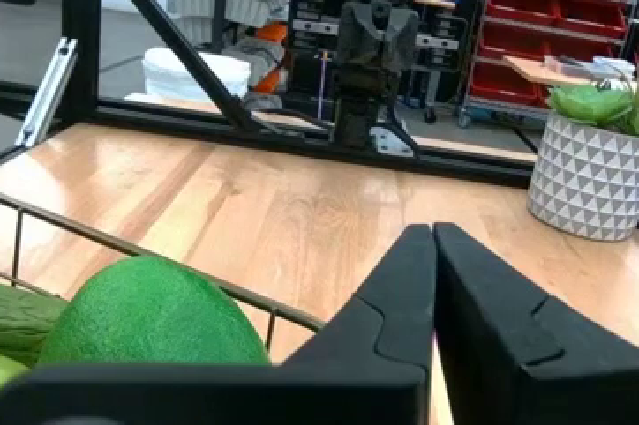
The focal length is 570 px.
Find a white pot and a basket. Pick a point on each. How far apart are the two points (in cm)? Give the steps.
White pot: pixel (595, 163), depth: about 61.9 cm
Basket: pixel (274, 309), depth: about 20.7 cm
Offset across the image: about 28.1 cm
Depth offset = 61.9 - 20.7 = 41.2 cm
Distance = sqrt(offset across the image^2 + depth offset^2) = sqrt(28.1^2 + 41.2^2) = 49.9 cm
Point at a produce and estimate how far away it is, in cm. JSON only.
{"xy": [149, 314], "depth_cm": 16.6}
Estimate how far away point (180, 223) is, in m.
0.52
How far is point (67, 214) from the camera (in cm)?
50.3
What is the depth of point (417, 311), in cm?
6.9
